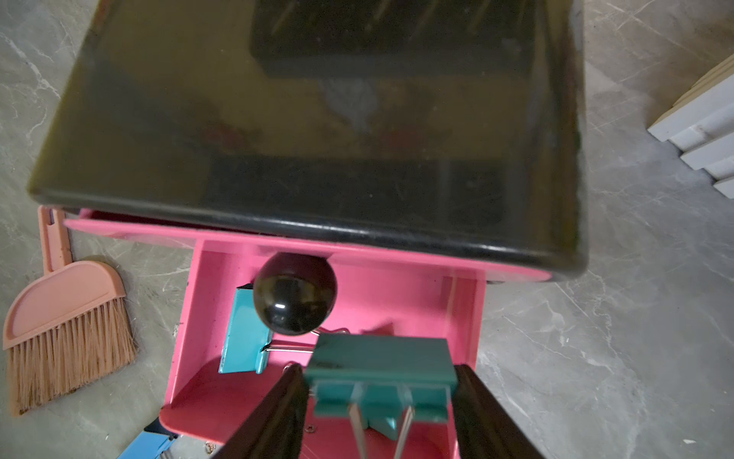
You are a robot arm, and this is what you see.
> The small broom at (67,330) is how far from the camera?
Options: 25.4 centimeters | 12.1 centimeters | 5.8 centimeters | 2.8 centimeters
25.4 centimeters
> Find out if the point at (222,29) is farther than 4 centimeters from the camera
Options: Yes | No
Yes
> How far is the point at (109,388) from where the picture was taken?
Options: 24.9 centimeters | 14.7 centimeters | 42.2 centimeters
24.9 centimeters
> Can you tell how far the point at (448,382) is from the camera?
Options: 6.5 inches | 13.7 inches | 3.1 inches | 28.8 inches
3.1 inches
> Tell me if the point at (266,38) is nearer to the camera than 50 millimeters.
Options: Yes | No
No
